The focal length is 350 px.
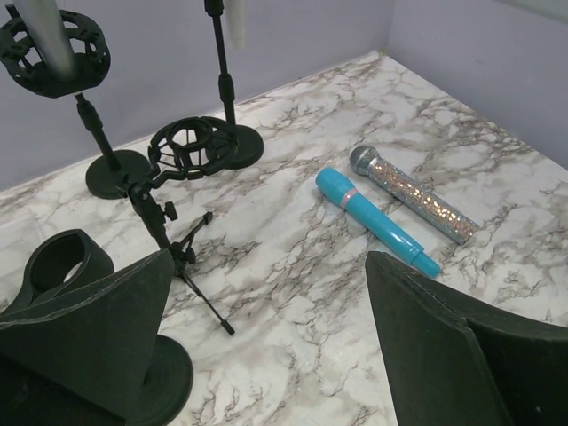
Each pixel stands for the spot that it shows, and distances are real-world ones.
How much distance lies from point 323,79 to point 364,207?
40.5cm

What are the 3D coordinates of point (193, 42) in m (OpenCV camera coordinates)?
(-0.165, -0.312, 0.615)

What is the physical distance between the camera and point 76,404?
80 mm

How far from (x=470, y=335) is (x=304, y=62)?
80.8cm

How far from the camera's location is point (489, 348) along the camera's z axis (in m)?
0.062

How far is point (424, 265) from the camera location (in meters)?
0.492

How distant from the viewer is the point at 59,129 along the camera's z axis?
1.915ft

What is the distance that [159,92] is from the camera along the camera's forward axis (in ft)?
2.103

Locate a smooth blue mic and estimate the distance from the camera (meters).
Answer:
(377, 222), 0.523 meters

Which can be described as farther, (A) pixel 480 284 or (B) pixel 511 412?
(A) pixel 480 284

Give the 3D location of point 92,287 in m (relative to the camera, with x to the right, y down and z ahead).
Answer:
(-0.057, 0.021, 0.102)

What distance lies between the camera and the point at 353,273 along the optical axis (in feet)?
1.650

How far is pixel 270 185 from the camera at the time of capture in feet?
1.983

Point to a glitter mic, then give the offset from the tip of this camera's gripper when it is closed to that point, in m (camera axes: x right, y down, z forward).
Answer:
(413,195), offset (0.210, -0.053, 0.408)

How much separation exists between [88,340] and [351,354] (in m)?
0.400

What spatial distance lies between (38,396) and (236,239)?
0.469 metres

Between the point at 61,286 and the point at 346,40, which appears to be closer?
the point at 61,286

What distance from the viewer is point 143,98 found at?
0.632 m

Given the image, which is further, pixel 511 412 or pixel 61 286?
pixel 61 286
